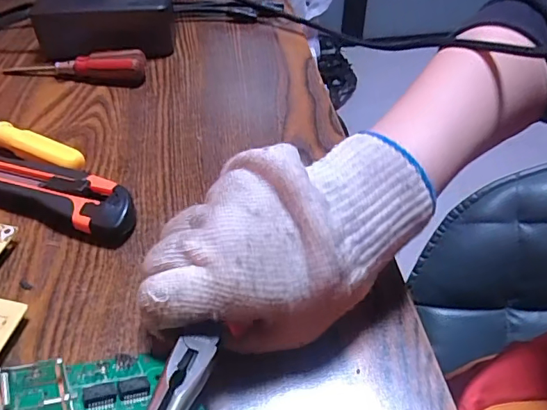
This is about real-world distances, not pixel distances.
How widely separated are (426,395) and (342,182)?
0.109 m

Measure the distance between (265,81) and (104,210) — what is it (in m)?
0.209

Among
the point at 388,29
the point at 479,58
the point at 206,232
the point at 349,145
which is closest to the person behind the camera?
the point at 206,232

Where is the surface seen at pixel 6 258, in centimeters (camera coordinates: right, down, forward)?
(-16.4, 3.3, 28.8)

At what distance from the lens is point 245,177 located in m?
0.238

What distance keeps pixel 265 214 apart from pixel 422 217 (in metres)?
0.076

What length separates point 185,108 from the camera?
0.410 meters

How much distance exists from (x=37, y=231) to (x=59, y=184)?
3.3cm

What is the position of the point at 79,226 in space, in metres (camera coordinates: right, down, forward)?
(-0.121, 0.014, 0.297)

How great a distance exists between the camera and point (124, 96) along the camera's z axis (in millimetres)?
422

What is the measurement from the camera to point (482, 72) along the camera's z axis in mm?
278

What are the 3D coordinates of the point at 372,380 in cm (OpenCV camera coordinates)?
(4.9, 8.6, 24.1)

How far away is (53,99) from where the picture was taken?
41.9 centimetres

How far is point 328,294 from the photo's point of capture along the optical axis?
8.60 inches

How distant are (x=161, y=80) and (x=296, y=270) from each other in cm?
29.0

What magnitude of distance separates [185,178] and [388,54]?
180.9 centimetres

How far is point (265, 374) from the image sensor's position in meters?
0.241

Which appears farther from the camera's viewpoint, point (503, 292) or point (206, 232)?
point (503, 292)

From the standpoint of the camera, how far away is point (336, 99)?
1.617 metres

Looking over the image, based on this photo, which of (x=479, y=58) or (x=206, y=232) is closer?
(x=206, y=232)

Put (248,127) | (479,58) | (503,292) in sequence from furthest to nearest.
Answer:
(503,292) → (248,127) → (479,58)

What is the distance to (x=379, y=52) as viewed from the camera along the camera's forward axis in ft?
6.443

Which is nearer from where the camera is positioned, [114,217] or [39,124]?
[114,217]
